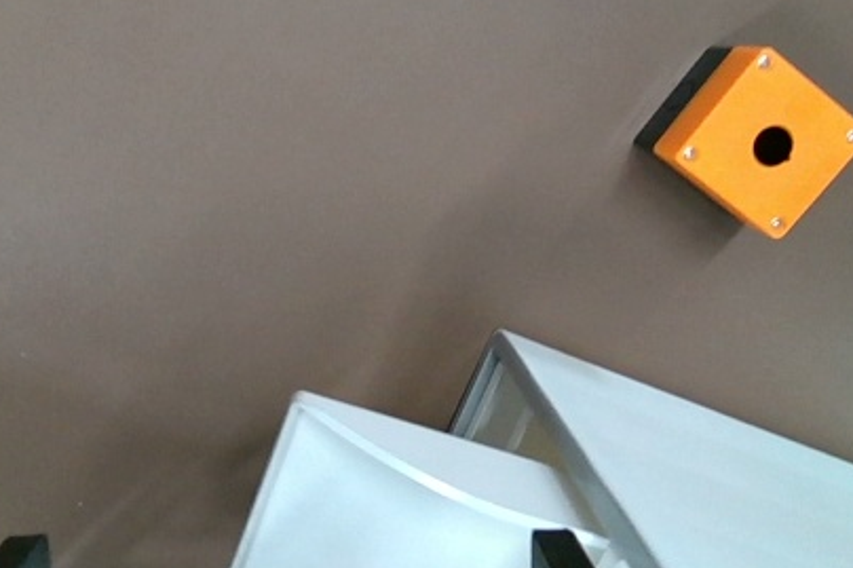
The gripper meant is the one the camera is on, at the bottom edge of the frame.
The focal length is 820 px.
What's the hand-relative offset to the orange box at [746, 125]?
[1] left 8.7 inches, up 3.7 inches, forward 10.6 inches
[2] left 8.7 inches, down 3.7 inches, forward 10.6 inches
[3] right 8.7 inches, down 3.7 inches, forward 10.6 inches
[4] right 8.7 inches, up 3.7 inches, forward 10.6 inches

4

